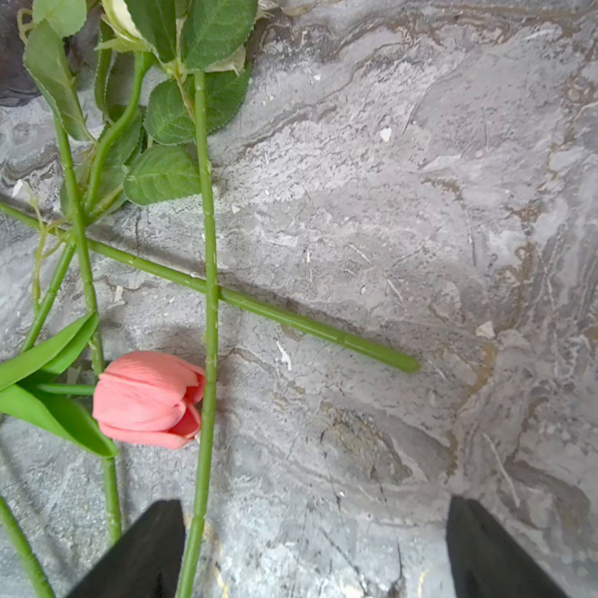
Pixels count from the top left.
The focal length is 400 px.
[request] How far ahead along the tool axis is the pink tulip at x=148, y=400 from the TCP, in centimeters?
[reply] Around 6.2 centimeters
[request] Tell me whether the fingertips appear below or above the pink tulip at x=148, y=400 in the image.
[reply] Below
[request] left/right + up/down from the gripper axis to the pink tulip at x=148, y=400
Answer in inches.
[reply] Left 2.7 inches, down 0.8 inches
